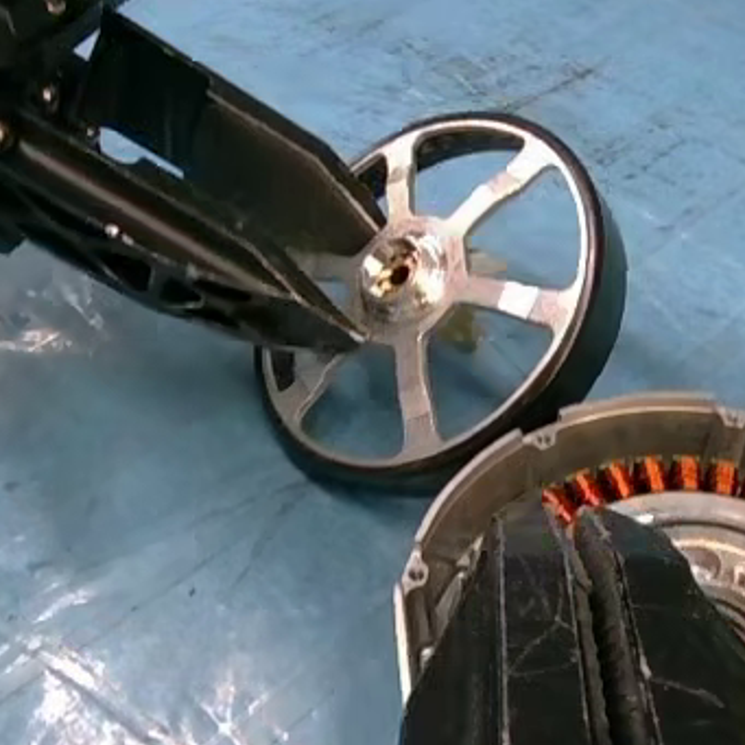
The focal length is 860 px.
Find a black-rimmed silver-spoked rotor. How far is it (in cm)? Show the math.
Pixel: (420, 276)
Endpoints: (367, 482), (548, 133)
Span in the image = √((548 - 367)² + (482 - 133)²) = 393 px
True span ≈ 8.0 cm
Distance = focal length · true span / span in the image = 860 · 8.0 / 393 = 17.5 cm
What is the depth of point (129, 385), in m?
0.209
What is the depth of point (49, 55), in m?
0.148
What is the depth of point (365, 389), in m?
0.205
